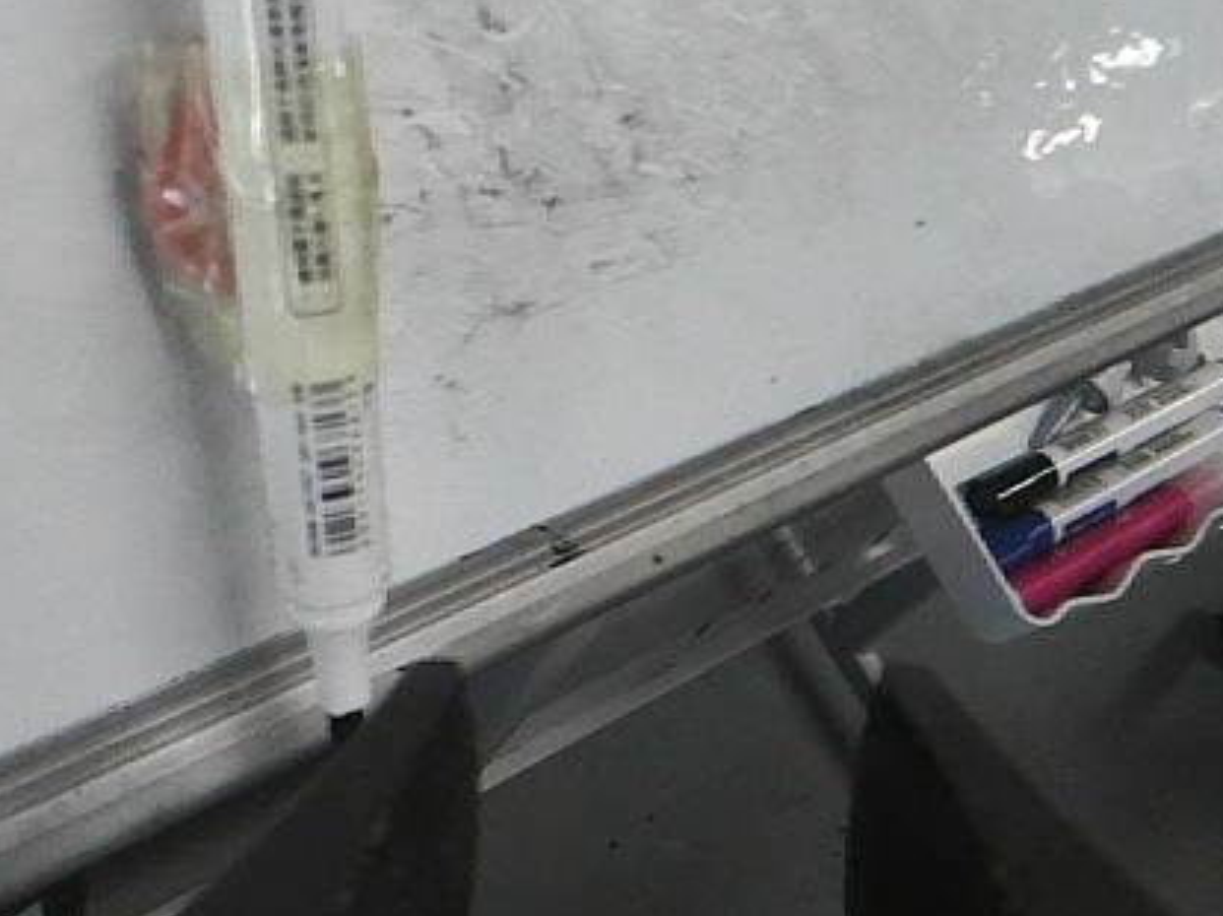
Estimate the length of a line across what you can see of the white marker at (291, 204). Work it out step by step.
True size: about 1.6 cm
Edges: (232, 212), (372, 194)
Apparent size = sqrt((372 - 232)^2 + (212 - 194)^2) = 141 px
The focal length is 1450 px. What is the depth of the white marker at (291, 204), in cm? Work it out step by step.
Depth = focal length * true size / apparent size = 1450 * 1.6 / 141 = 16.5 cm
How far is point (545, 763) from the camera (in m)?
1.12
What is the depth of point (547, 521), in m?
0.24
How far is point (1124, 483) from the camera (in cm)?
50.8
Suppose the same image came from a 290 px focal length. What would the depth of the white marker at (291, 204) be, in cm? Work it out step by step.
Depth = focal length * true size / apparent size = 290 * 1.6 / 141 = 3.3 cm
